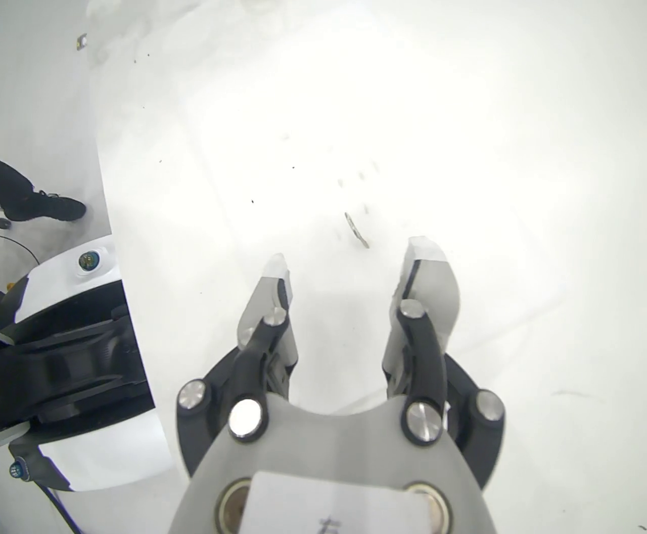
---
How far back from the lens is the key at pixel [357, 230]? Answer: That's 181 millimetres.
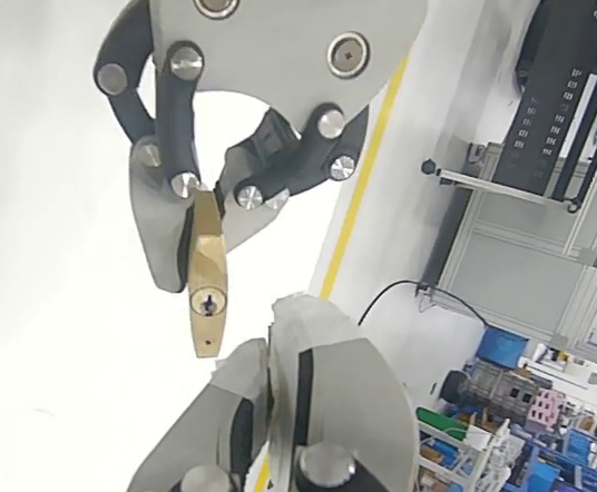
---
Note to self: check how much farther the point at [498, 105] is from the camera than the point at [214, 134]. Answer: Roughly 3129 millimetres.
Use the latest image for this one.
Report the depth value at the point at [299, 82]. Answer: Maybe 150 millimetres.
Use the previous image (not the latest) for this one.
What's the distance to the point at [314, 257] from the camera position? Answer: About 183 millimetres.
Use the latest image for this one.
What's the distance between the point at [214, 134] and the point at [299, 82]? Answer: That's roughly 244 millimetres.
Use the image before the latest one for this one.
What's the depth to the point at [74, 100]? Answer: Depth: 1263 millimetres.
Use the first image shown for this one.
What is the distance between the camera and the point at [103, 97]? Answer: 242 millimetres or so.
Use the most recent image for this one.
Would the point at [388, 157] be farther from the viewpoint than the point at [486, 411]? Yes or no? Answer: No.
